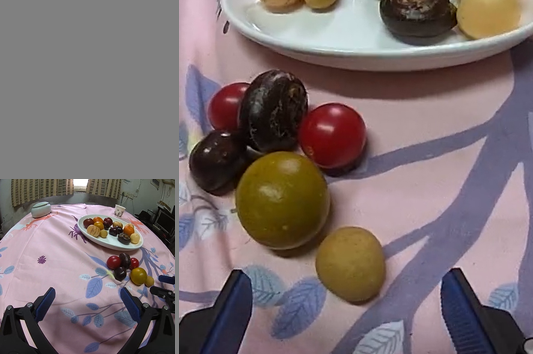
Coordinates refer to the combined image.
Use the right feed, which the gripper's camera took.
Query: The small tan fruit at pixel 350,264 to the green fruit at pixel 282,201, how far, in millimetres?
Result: They're about 34 millimetres apart.
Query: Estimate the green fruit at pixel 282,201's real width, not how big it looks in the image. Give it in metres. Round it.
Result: 0.04 metres or so.
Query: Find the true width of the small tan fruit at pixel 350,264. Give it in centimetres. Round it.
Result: 3 centimetres or so.
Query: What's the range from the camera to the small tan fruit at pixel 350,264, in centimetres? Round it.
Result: 13 centimetres from the camera.
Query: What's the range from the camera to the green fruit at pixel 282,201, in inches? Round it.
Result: Estimated at 5 inches.
